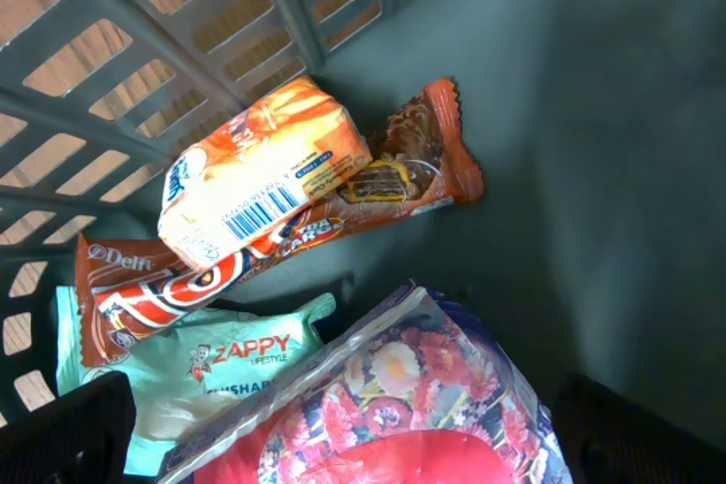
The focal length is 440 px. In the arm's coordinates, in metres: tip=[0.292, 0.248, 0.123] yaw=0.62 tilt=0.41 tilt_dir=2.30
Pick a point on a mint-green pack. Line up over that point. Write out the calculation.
Mint-green pack: at (226, 370)
Where the gripper would land: (343, 347)
Offset right in the picture ≈ -0.047 m
Offset up in the picture ≈ -0.022 m
Picture right, in the arm's axes = (cos(yaw), sin(yaw)) = (cos(0.62), sin(0.62)) = (0.814, 0.581)
Picture up, in the arm's axes = (-sin(yaw), cos(yaw)) = (-0.581, 0.814)
Move = offset right × picture right + offset up × picture up = -0.047 × (0.814, 0.581) + (-0.022) × (-0.581, 0.814) = (-0.025, -0.045) m
Target = tip + move = (0.292, 0.248) + (-0.025, -0.045) = (0.267, 0.203) m
Distance to move = √((-0.025)² + (-0.045)²) = 0.051 m
Lined up to begin with (within 0.02 m)? 0.051 ≥ 0.02, so no
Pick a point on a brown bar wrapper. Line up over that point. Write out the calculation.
Brown bar wrapper: at (131, 291)
Where the gripper would land: (343, 347)
Offset right in the picture ≈ -0.079 m
Offset up in the picture ≈ 0.011 m
Picture right, in the arm's axes = (cos(yaw), sin(yaw)) = (cos(0.62), sin(0.62)) = (0.814, 0.581)
Picture up, in the arm's axes = (-sin(yaw), cos(yaw)) = (-0.581, 0.814)
Move = offset right × picture right + offset up × picture up = -0.079 × (0.814, 0.581) + 0.011 × (-0.581, 0.814) = (-0.071, -0.037) m
Target = tip + move = (0.292, 0.248) + (-0.071, -0.037) = (0.221, 0.211) m
Distance to move = √((-0.071)² + (-0.037)²) = 0.080 m
Lined up to begin with (within 0.02 m)? 0.080 ≥ 0.02, so no
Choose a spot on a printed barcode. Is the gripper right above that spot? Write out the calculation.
Printed barcode: at (252, 213)
Where the gripper would land: (343, 347)
Offset right in the picture ≈ -0.033 m
Offset up in the picture ≈ 0.040 m
Picture right, in the arm's axes = (cos(yaw), sin(yaw)) = (cos(0.62), sin(0.62)) = (0.814, 0.581)
Picture up, in the arm's axes = (-sin(yaw), cos(yaw)) = (-0.581, 0.814)
Move = offset right × picture right + offset up × picture up = -0.033 × (0.814, 0.581) + 0.040 × (-0.581, 0.814) = (-0.050, 0.013) m
Target = tip + move = (0.292, 0.248) + (-0.050, 0.013) = (0.242, 0.261) m
Distance to move = √((-0.050)² + 0.013²) = 0.052 m
Lined up (within 0.02 m)? 0.052 ≥ 0.02, so no
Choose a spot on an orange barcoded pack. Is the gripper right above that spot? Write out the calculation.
Orange barcoded pack: at (265, 170)
Where the gripper would land: (343, 347)
Offset right in the picture ≈ -0.028 m
Offset up in the picture ≈ 0.056 m
Picture right, in the arm's axes = (cos(yaw), sin(yaw)) = (cos(0.62), sin(0.62)) = (0.814, 0.581)
Picture up, in the arm's axes = (-sin(yaw), cos(yaw)) = (-0.581, 0.814)
Move = offset right × picture right + offset up × picture up = -0.028 × (0.814, 0.581) + 0.056 × (-0.581, 0.814) = (-0.055, 0.029) m
Target = tip + move = (0.292, 0.248) + (-0.055, 0.029) = (0.237, 0.277) m
Distance to move = √((-0.055)² + 0.029²) = 0.062 m
Lined up (within 0.02 m)? 0.062 ≥ 0.02, so no
